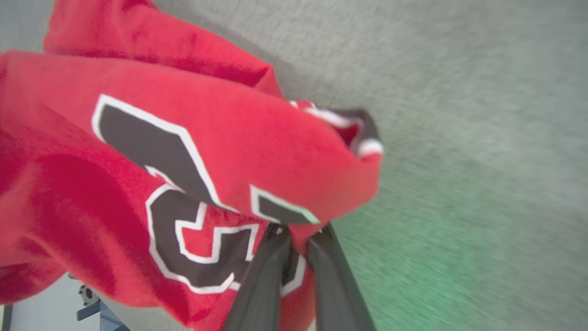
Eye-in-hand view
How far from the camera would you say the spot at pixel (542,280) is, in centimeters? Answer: It's roughly 8.9 centimeters from the lens.
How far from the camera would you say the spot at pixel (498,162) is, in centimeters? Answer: It's roughly 9.4 centimeters from the lens.
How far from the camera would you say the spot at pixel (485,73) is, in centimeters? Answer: It's roughly 9.5 centimeters from the lens.
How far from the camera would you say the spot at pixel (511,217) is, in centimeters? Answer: It's roughly 9.2 centimeters from the lens.
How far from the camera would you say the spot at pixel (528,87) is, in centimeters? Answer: It's roughly 9.0 centimeters from the lens.
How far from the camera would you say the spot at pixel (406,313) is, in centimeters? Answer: It's roughly 10.8 centimeters from the lens.
